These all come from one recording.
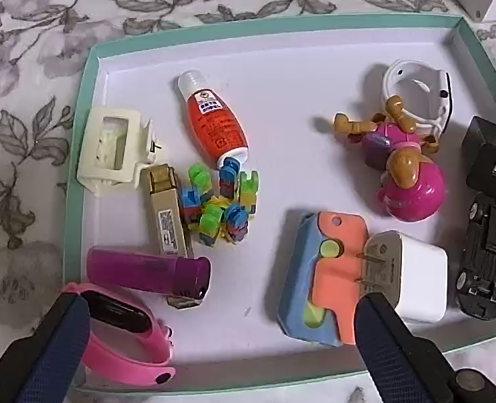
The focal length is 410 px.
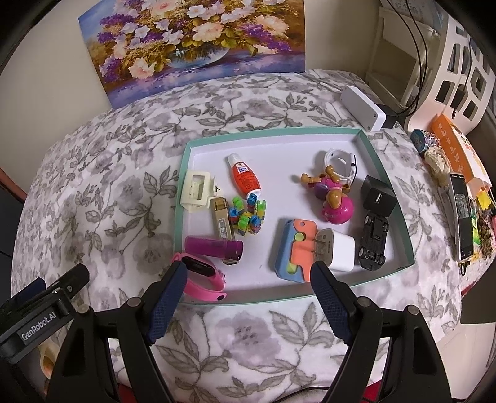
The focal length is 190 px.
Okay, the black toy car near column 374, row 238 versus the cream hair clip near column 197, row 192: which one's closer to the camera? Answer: black toy car
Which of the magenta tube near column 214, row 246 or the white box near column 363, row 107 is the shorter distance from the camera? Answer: magenta tube
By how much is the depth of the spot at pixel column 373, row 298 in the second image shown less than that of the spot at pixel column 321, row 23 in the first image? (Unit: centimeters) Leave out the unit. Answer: 9.2
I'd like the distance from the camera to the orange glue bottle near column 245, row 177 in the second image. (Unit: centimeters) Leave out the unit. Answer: 24.0
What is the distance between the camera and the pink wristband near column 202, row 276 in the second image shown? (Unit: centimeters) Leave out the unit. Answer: 21.4
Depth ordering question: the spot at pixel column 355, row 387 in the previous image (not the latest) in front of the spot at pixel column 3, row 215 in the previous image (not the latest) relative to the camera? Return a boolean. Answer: true
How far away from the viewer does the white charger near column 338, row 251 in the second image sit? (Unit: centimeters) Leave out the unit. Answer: 17.2
